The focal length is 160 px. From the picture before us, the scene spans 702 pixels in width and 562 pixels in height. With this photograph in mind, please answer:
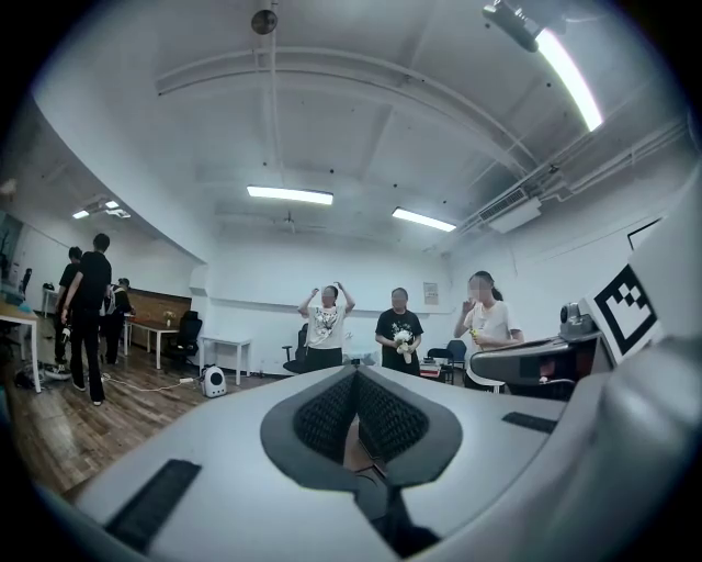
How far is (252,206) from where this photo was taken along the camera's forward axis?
3.113m

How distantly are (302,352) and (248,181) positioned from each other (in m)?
3.453

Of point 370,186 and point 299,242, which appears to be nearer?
point 370,186

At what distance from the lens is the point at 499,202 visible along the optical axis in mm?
2259

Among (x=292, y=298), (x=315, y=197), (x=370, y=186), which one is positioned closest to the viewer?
(x=315, y=197)

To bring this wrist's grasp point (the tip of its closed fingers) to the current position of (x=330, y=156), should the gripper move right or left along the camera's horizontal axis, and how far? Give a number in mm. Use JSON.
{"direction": "left", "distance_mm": 391}

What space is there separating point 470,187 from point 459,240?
84.98 inches

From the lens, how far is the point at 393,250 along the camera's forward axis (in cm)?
430.7

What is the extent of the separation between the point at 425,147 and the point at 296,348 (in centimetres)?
436.6

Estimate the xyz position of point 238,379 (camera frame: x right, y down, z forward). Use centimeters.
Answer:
(-207.4, 173.3, 236.6)

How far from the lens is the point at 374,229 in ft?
13.060

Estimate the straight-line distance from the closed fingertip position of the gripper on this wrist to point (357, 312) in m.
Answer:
3.738

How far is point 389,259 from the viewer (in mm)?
4231

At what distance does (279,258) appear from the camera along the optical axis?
356.5 cm

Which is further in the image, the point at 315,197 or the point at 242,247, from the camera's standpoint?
the point at 242,247

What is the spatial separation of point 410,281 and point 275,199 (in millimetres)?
3737

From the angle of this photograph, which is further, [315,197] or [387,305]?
[387,305]

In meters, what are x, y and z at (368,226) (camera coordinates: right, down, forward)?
(0.332, -1.377, 3.946)

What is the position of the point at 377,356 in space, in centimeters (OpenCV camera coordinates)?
(44.0, 139.0, 295.8)

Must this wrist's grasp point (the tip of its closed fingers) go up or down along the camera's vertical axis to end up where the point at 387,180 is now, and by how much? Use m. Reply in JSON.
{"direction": "up", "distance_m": 1.915}

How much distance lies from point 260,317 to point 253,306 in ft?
0.918

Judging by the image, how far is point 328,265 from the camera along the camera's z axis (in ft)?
12.525

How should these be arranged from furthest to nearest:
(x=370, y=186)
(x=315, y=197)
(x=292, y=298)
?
(x=292, y=298), (x=370, y=186), (x=315, y=197)

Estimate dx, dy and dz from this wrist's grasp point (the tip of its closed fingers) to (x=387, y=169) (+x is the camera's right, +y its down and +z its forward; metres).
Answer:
(0.562, -1.997, 2.389)

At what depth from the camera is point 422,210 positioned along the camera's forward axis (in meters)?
3.380

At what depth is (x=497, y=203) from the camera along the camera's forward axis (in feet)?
7.574

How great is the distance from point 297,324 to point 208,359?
2.112 m
